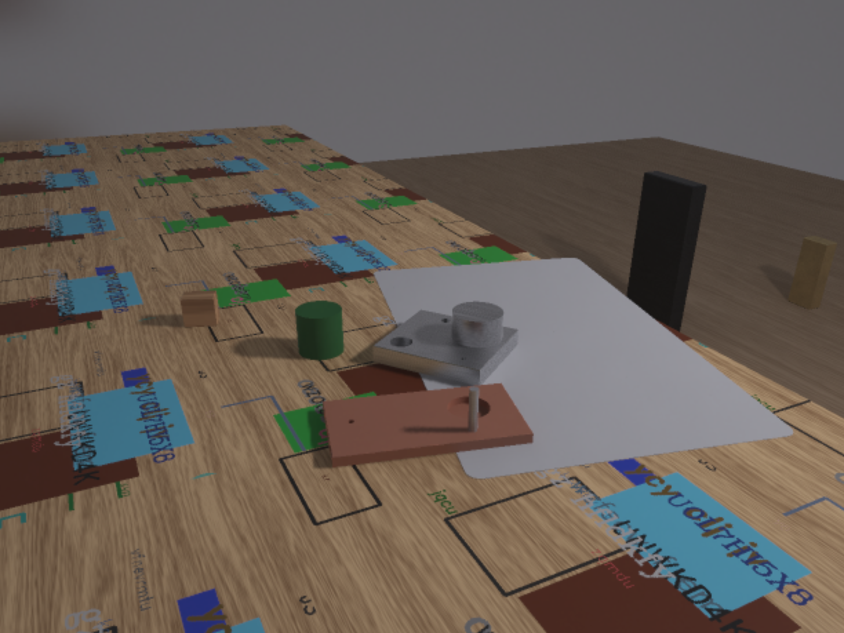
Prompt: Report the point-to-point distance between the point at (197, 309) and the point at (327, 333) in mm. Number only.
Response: 144

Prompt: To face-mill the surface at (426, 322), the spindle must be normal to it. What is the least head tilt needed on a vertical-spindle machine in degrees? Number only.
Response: 0

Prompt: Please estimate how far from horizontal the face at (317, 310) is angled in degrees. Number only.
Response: 0

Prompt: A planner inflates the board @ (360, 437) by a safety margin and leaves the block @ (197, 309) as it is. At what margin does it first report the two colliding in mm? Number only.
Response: 195

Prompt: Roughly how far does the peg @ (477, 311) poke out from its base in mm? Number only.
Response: 24

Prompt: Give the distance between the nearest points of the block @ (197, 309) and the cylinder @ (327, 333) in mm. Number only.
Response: 96

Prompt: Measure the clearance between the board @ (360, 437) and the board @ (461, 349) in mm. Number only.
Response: 10

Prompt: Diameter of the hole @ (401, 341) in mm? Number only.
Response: 20

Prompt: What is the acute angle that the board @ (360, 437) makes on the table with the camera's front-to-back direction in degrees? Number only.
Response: 78

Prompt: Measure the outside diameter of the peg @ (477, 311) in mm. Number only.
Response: 44

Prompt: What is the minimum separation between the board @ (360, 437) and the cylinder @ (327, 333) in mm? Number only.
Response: 85

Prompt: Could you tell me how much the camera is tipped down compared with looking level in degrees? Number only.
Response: 23

